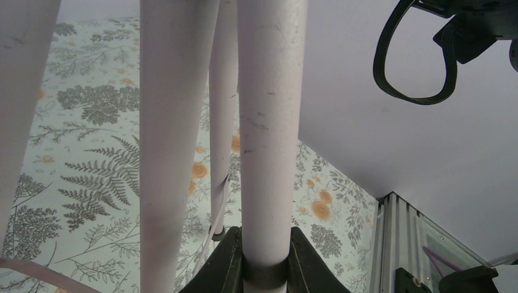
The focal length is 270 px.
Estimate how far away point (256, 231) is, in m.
0.071
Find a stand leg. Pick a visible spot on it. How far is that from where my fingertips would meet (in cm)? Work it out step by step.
Where the fingertips would meet: at (265, 241), depth ≈ 9.5 cm
Stand leg: at (270, 18), depth ≈ 4.9 cm
Ahead = object depth - fingertip depth = 4.9 - 9.5 = -4.6 cm
Right of the fingertips ≈ 0.0 cm
Down from the fingertips ≈ -5.8 cm
Total distance = sqrt(ahead^2 + right^2 + down^2) = sqrt((-4.6)^2 + 0.0^2 + (-5.8)^2) = 7.4 cm
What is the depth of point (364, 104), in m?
0.557
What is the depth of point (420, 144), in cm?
55.1
